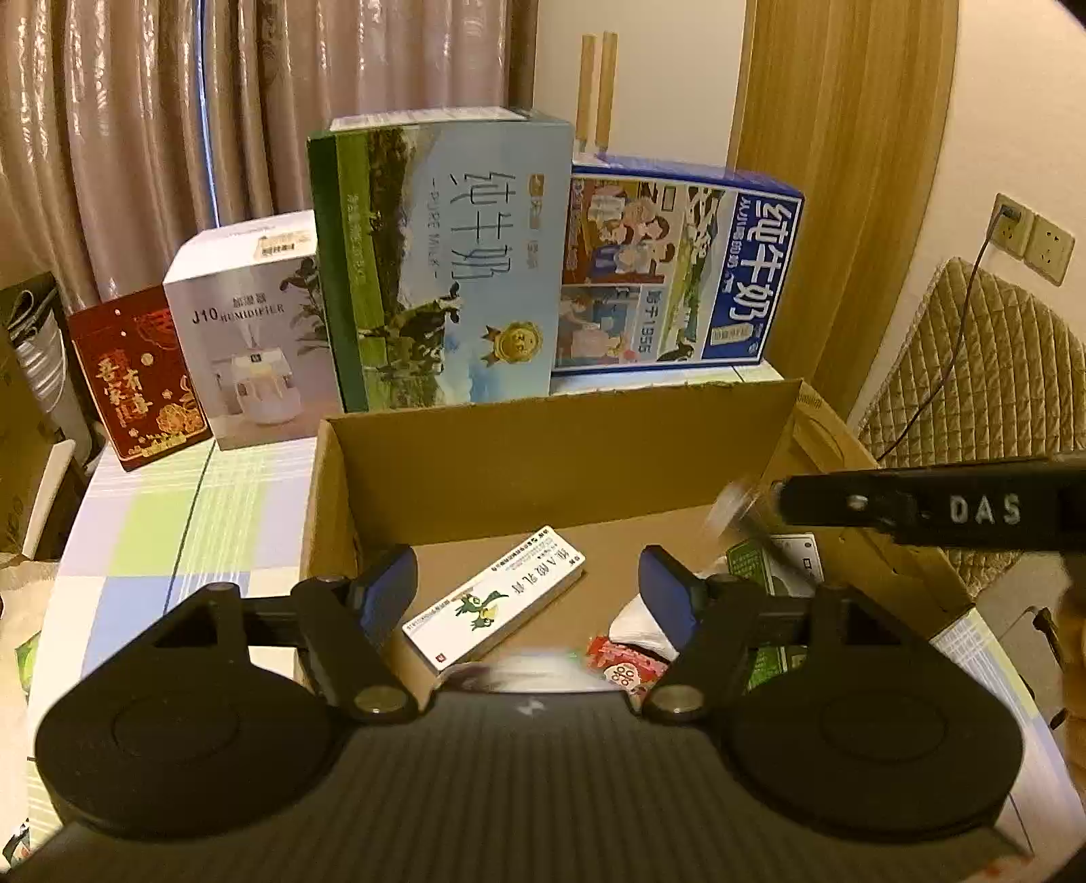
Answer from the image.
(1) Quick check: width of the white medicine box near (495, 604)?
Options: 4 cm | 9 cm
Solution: 4 cm
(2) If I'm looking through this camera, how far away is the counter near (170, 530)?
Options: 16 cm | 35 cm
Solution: 35 cm
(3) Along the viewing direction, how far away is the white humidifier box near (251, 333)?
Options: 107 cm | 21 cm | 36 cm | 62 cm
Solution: 36 cm
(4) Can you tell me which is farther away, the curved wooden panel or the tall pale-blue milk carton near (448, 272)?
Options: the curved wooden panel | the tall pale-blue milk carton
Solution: the curved wooden panel
